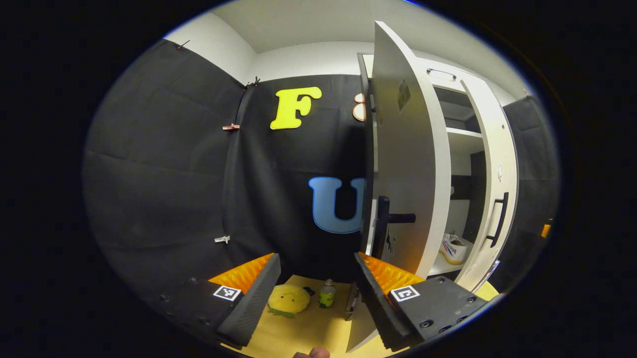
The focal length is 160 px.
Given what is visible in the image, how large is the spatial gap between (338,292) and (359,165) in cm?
73.8

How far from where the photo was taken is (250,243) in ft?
2.579

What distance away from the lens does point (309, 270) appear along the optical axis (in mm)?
781

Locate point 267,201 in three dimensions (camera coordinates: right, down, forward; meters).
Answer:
(-0.276, 0.138, 0.817)

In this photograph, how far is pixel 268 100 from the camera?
34.98 inches

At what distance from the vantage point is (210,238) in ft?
2.079

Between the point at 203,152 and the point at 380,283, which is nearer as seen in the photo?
the point at 380,283

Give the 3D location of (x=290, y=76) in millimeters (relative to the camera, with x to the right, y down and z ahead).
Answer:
(-206, -852, 921)

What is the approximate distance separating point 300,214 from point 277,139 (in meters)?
0.481

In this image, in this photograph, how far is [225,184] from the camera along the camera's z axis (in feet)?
2.595

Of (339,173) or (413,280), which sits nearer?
(413,280)

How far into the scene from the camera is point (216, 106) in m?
0.690

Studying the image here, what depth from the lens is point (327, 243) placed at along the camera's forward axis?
0.783 m

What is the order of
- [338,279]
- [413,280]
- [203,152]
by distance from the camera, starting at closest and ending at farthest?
[413,280]
[203,152]
[338,279]

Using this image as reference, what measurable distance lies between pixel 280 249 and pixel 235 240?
0.897 feet

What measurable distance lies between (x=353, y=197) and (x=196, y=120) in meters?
0.924

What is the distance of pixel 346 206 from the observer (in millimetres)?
787

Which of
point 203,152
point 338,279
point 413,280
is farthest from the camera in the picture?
point 338,279

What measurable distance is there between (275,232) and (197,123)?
779 mm

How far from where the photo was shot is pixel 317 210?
0.799 meters

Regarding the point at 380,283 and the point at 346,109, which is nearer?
the point at 380,283

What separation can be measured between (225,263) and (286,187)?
634 millimetres

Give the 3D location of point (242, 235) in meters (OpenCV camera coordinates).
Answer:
(-0.437, 0.367, 0.786)
